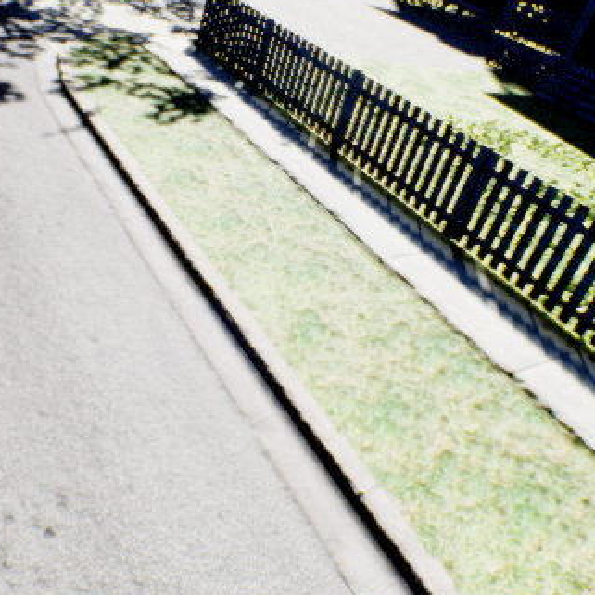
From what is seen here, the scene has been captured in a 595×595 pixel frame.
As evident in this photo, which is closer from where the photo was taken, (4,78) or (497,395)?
(497,395)

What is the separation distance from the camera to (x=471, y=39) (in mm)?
23050

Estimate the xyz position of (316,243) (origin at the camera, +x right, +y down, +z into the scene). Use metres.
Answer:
(0.19, -0.62, 6.42)

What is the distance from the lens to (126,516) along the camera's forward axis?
3612 mm

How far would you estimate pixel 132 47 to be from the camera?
401 inches

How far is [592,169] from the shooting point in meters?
11.9

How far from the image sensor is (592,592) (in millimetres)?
4053

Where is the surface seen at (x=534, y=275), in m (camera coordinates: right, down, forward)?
(2.91, -0.33, 7.53)

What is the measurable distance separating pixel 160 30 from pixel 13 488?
10874mm

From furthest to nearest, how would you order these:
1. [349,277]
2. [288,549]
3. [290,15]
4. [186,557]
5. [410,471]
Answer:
[290,15] → [349,277] → [410,471] → [288,549] → [186,557]

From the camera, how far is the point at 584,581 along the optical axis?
4100 mm

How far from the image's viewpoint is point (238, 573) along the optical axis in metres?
3.57

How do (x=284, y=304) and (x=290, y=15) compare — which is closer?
(x=284, y=304)

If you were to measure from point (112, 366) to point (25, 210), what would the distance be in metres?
2.19

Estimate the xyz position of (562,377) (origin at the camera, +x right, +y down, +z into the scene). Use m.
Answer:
(2.42, 0.68, 5.79)

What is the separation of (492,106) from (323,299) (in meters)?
10.9

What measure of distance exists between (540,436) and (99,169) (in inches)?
203

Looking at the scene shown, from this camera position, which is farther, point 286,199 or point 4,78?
point 4,78

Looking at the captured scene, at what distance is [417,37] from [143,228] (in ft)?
57.2

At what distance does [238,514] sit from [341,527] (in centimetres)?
66

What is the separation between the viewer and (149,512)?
367 cm

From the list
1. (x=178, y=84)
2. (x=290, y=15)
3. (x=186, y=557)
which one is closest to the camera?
(x=186, y=557)

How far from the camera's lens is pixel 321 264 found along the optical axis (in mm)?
6129
